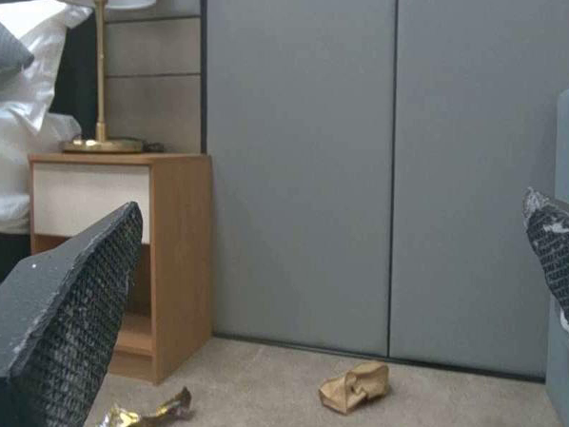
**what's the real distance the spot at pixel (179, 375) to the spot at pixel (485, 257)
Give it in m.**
Just about 0.790 m.

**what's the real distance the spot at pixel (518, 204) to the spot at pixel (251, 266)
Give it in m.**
Just about 0.692 m.

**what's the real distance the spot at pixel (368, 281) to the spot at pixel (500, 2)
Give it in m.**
Just about 0.577 m.

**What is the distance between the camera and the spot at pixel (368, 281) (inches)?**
The camera is 47.0 in from the spot at pixel (368, 281).

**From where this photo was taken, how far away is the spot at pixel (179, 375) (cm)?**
Depth: 119.8 cm.

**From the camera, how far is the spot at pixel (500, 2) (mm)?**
That's 931 mm.

